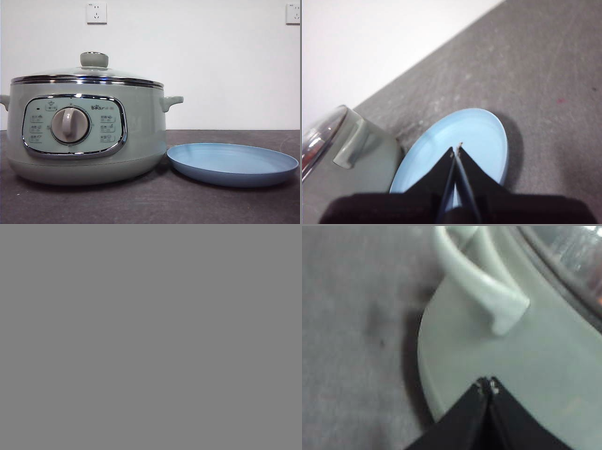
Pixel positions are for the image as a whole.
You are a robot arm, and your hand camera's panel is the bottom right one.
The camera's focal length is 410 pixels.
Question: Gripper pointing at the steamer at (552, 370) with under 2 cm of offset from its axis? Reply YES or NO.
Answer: NO.

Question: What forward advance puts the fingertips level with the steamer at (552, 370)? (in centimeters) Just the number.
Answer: 5.1

